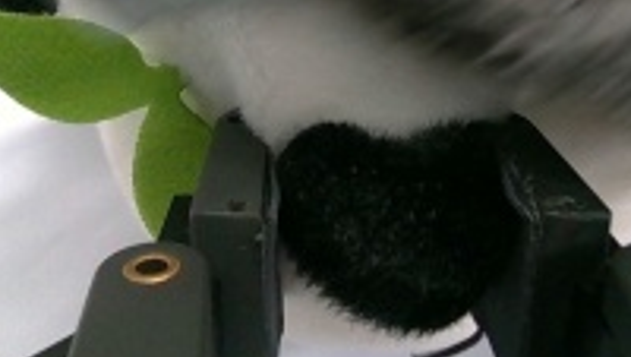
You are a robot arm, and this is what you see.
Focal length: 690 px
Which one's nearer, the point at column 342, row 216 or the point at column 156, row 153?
point at column 342, row 216
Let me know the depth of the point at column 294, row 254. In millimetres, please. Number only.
91
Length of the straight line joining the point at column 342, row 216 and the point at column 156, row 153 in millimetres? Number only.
47
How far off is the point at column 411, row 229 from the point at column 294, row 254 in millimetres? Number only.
16
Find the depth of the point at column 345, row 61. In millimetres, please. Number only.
88
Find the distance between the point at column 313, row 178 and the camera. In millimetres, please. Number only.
89
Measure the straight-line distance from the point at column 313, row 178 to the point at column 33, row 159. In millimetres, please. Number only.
117
